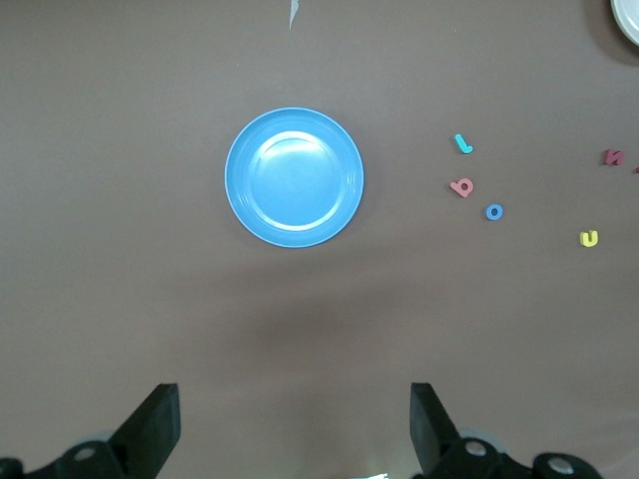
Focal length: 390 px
Is it the surface at (143,424) or the surface at (604,202) that's farther from the camera?
=> surface at (604,202)
what is distance of the surface at (57,128) to the camera
(Unit: centimetres)
=> 56.1
What is the depth value of the surface at (220,466)? (Unit: centimetres)
=> 66.2
How much is the distance from the surface at (604,120) to the surface at (534,291)? (Unit: centimetres)
=> 27.8
From where this photo was taken, how far away is the surface at (534,291)? (Unit: centimetres)
=> 62.6
Can you tell how far the surface at (604,120) is from the camera? (Unit: centimetres)
=> 58.3
